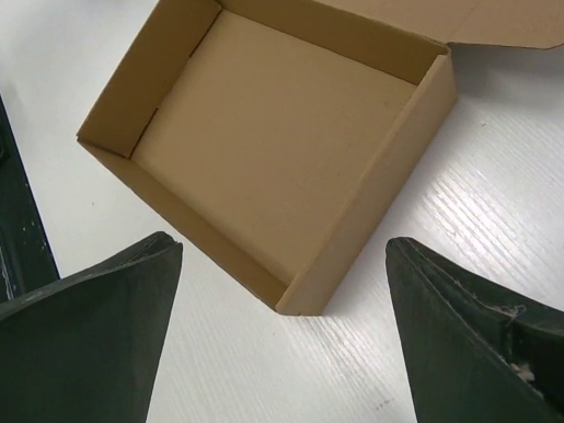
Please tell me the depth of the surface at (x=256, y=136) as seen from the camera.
36.5 cm.
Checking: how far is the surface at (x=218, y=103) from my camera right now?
39.3 cm.
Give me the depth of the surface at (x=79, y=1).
54.3 cm.
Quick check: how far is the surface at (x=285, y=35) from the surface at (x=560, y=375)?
36.7 cm.
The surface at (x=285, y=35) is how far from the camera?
37.6 cm.
